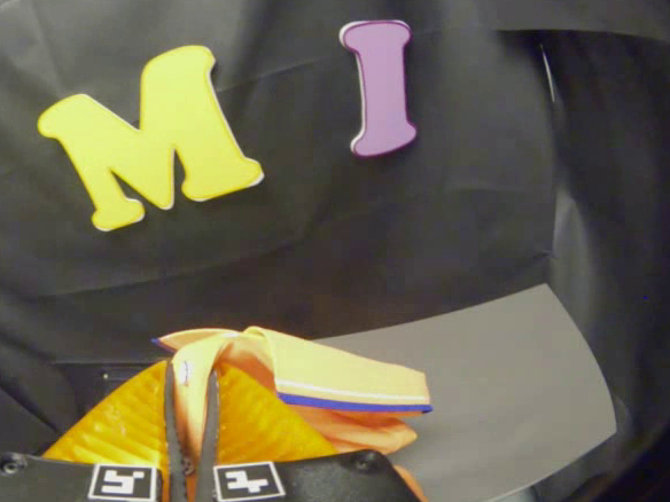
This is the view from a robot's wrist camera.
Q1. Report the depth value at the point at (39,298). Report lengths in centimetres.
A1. It's about 71.6 centimetres away.

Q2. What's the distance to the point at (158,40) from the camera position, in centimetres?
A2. Somewhere near 47.2 centimetres.

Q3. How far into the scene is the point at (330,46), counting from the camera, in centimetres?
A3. Depth: 55.5 centimetres.

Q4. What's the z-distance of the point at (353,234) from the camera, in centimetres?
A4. Roughly 79.9 centimetres.

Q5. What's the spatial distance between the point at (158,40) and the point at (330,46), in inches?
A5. 11.8 inches or so.

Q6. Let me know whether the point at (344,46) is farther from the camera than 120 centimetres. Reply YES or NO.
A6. NO

